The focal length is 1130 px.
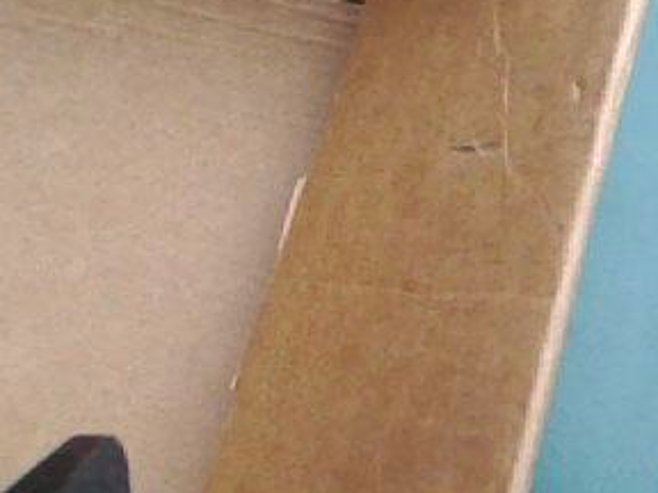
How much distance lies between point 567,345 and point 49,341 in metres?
0.144

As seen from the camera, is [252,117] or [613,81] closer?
[613,81]

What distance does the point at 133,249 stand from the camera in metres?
0.323

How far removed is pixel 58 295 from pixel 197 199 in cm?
4.7

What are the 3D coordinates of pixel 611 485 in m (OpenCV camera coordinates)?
(0.075, 0.063, 0.298)

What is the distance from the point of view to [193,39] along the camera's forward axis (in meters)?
0.336

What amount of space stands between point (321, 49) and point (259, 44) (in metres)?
0.018

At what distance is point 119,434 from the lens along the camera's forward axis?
31.1cm

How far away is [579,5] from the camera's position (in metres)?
0.222

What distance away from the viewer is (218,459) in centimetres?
28.7

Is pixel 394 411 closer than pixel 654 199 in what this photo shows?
Yes

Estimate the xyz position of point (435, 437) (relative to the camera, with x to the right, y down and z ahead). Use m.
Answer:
(0.020, 0.036, 0.211)

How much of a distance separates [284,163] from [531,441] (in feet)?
0.503

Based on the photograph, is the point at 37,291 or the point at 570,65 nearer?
the point at 570,65

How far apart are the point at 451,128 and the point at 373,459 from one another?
7.4 cm

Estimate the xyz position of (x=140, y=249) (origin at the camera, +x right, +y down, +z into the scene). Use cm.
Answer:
(-5.3, 0.1, 32.3)

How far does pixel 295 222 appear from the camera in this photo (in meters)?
0.303

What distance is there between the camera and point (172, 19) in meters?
0.339

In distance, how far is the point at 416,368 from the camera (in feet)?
0.738

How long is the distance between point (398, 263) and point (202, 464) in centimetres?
9.5

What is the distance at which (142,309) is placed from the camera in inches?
12.55
